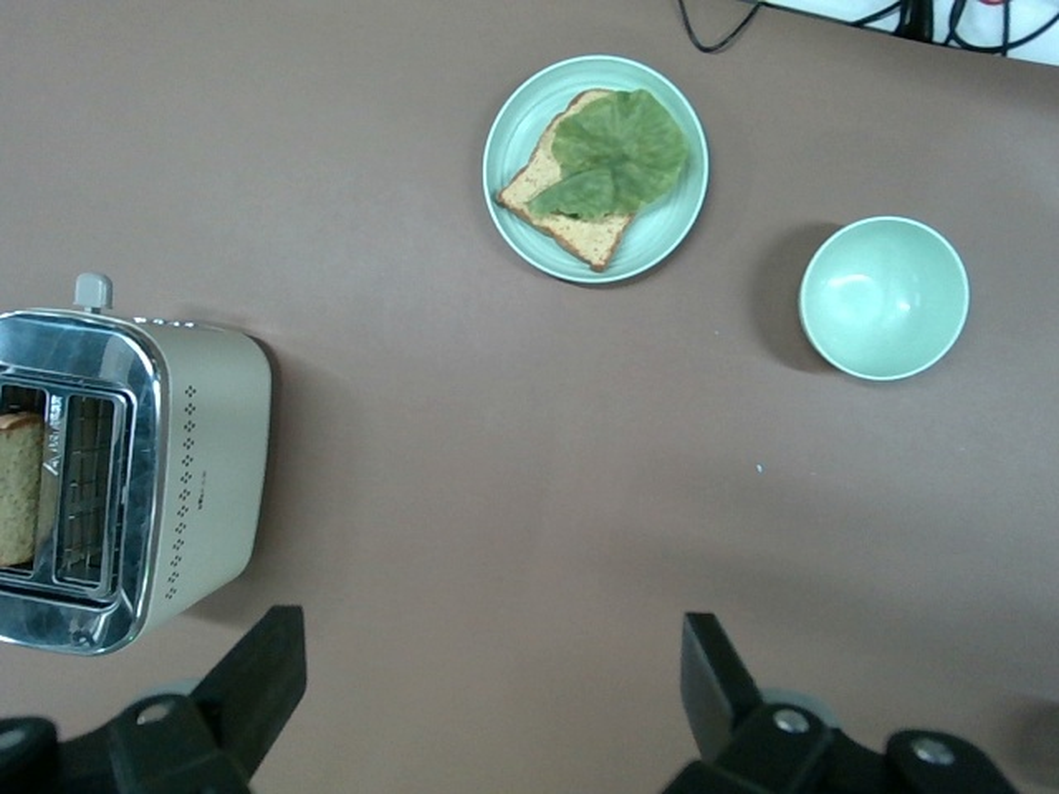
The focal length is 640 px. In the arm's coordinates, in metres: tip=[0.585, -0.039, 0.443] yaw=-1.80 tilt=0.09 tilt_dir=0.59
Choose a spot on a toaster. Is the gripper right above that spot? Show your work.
Toaster: pixel (134, 420)
Where the gripper would land: (557, 457)
Error right in the image ≈ -0.295 m
Error up in the image ≈ 0.049 m
Image right, in the arm's axes = (cos(yaw), sin(yaw)) = (cos(-1.80), sin(-1.80)) = (-0.227, -0.974)
Image up, in the arm's axes = (-sin(yaw), cos(yaw)) = (0.974, -0.227)
Move = error right * image right + error up * image up = -0.295 * (-0.227, -0.974) + 0.049 * (0.974, -0.227) = (0.115, 0.276) m
Target = tip + move = (0.585, -0.039) + (0.115, 0.276) = (0.700, 0.237) m
Length of the move = sqrt(0.115^2 + 0.276^2) = 0.299 m
Lined up (within 0.02 m)? 0.299 >= 0.02, so no
